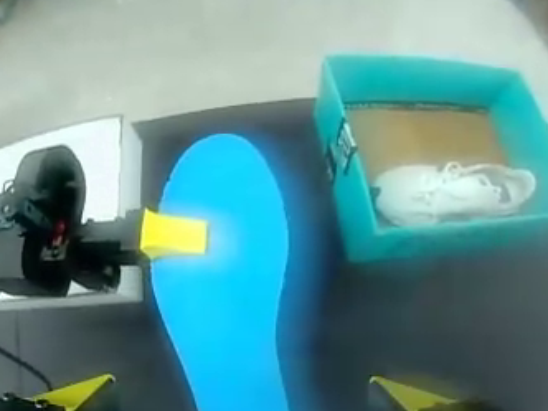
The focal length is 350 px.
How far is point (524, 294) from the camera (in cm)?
49.4
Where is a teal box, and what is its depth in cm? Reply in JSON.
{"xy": [354, 78], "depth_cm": 49.3}
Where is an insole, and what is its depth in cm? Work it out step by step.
Pixel: (215, 297)
Endpoints: (160, 315), (277, 311)
Apparent size = sqrt((277 - 160)^2 + (315 - 311)^2) = 117 px
Real size ≈ 7.2 cm
Distance from the camera = focal length * real size / apparent size = 350 * 7.2 / 117 = 21.5 cm
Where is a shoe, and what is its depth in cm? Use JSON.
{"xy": [413, 193], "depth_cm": 46.3}
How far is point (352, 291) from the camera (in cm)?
52.2
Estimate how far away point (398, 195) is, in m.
0.478
